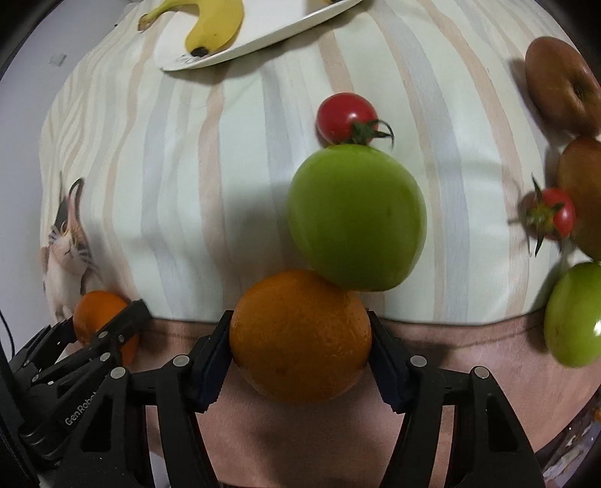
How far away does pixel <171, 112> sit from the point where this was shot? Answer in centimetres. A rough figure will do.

12 cm

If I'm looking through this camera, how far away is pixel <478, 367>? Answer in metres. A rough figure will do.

0.06 m

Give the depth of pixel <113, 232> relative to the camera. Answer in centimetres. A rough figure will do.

12 cm

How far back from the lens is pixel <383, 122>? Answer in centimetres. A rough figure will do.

9 cm

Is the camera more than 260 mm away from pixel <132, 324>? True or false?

False

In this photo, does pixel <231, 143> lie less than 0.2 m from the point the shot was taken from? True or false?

True

